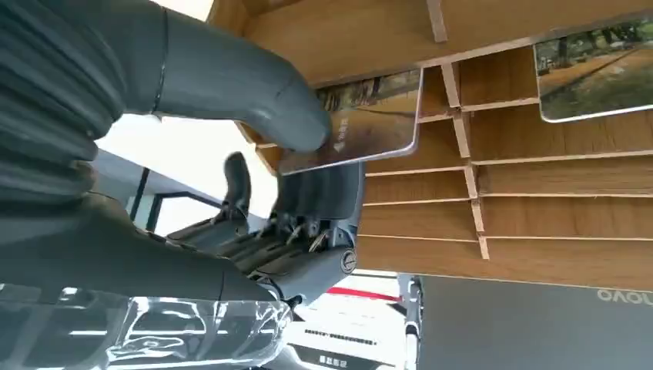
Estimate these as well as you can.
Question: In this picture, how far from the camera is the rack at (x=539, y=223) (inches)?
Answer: It's roughly 6.4in from the lens.

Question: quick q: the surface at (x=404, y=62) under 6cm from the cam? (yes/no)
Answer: no

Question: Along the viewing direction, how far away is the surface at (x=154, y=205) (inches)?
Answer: Roughly 149.0in.

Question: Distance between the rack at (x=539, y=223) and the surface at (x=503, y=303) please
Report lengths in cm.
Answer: Best guess: 17.7cm.

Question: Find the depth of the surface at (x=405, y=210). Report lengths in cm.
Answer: Close to 20.5cm.

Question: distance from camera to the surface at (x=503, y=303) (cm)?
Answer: Approximately 30.4cm.

